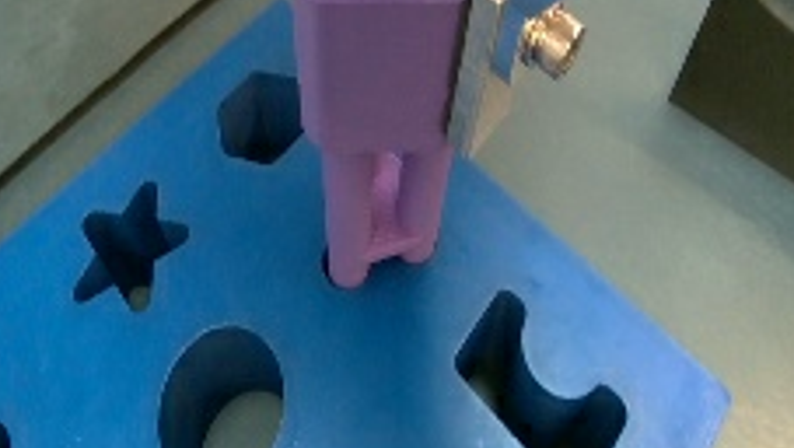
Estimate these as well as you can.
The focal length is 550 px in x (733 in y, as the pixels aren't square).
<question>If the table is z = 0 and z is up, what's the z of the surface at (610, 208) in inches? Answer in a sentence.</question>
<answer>Relative to the table, the height of the surface at (610, 208) is 0.0 in.</answer>
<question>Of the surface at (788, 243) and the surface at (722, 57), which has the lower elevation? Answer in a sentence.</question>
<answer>Of the surface at (788, 243) and the surface at (722, 57), the surface at (788, 243) is lower.</answer>
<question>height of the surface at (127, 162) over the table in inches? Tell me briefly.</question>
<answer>The surface at (127, 162) is 2.0 in above the table.</answer>
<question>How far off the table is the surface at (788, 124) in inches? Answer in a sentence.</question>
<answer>Measured up from the table, the surface at (788, 124) is at 0.9 in.</answer>
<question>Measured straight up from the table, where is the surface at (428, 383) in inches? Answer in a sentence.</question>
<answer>Measured up from the table, the surface at (428, 383) is at 2.0 in.</answer>
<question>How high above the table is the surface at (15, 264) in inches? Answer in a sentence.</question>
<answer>Measured up from the table, the surface at (15, 264) is at 1.9 in.</answer>
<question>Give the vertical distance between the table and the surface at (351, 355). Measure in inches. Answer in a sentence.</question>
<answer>Measured up from the table, the surface at (351, 355) is at 1.9 in.</answer>
